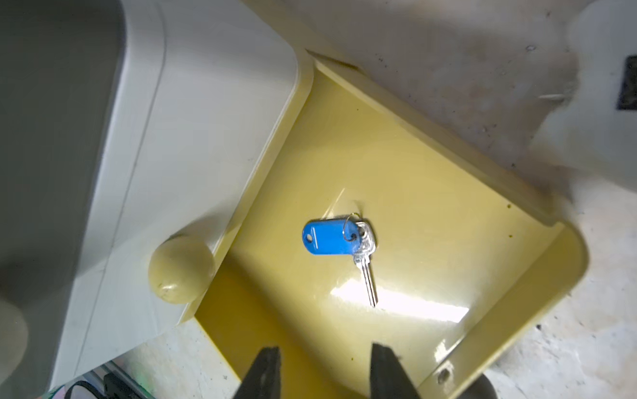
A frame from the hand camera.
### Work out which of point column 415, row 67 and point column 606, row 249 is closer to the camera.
point column 606, row 249

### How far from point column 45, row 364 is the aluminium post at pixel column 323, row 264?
no aluminium post in view

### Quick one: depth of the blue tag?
about 0.23 m

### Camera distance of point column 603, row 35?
about 0.12 m

